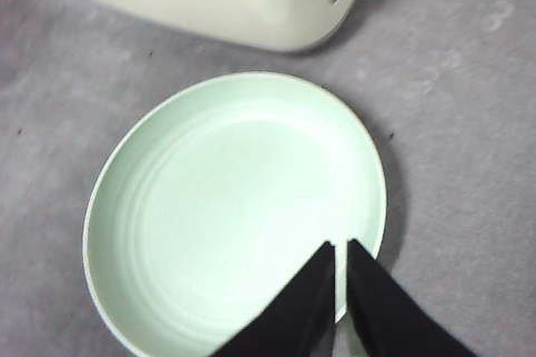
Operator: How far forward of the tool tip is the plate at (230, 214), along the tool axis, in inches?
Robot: 7.7
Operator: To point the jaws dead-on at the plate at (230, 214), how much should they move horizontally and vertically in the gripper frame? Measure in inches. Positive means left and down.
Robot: (+2.9, +4.0)
